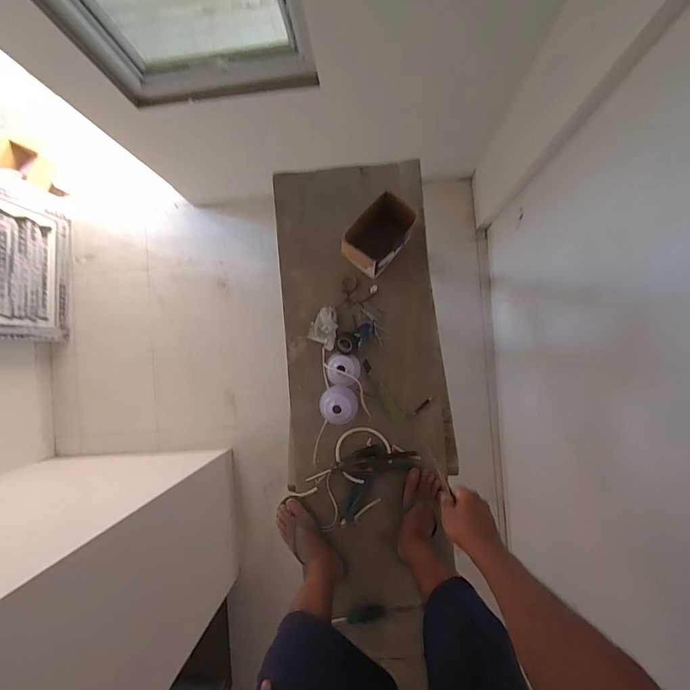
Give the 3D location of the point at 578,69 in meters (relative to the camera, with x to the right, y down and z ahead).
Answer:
(0.663, -0.782, 1.085)

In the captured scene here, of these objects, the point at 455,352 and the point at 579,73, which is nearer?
the point at 579,73

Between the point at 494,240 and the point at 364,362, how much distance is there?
1.257 meters

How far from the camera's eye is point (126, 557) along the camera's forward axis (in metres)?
1.325

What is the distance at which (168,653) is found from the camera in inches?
57.36

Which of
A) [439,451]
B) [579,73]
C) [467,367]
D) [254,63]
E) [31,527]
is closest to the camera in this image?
[439,451]

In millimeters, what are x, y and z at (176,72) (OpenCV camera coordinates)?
(-592, -958, 1345)

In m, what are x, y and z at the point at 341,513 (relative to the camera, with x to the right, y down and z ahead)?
(-0.010, 0.442, 1.002)

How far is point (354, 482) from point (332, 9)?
2.100 metres

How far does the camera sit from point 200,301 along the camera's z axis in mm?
2343

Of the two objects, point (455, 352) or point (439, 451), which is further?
point (455, 352)

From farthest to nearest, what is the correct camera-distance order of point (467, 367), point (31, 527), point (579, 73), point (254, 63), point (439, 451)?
point (467, 367) → point (31, 527) → point (254, 63) → point (579, 73) → point (439, 451)

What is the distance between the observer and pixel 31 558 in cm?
163.3

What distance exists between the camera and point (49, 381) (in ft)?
7.619

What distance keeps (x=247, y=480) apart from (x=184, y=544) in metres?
0.678

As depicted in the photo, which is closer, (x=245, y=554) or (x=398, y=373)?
(x=398, y=373)

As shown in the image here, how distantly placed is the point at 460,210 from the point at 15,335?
98.21 inches

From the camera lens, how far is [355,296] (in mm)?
1013

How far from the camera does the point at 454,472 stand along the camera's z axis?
98.4 centimetres

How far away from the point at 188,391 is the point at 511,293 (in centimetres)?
195.5

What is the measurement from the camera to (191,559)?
5.658 feet

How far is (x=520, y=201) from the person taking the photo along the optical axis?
1.631 m

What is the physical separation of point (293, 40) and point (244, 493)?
224.4 cm
